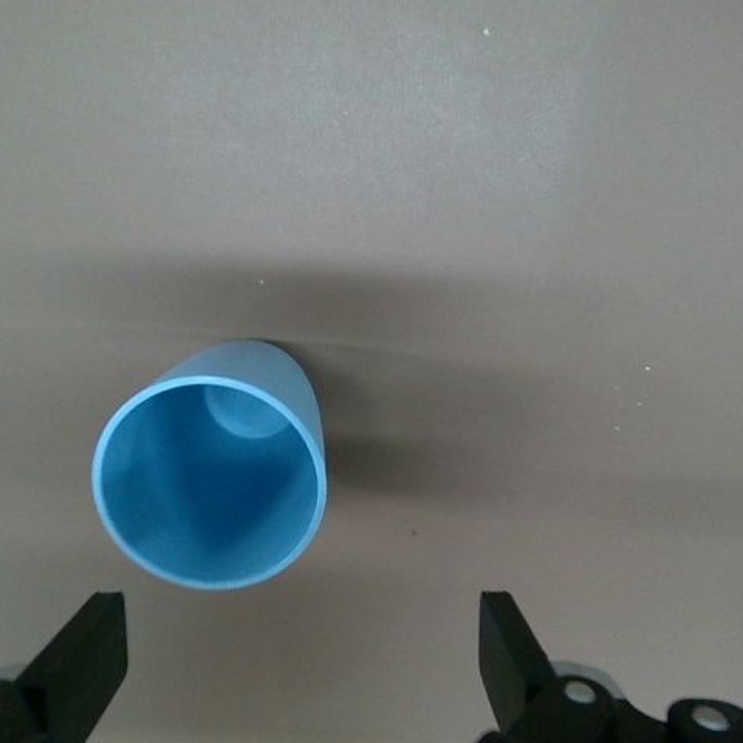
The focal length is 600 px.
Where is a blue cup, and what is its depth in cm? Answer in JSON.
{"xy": [208, 463], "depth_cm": 29.4}
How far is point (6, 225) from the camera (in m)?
0.287
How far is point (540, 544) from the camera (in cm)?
34.0
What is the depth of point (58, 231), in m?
0.287
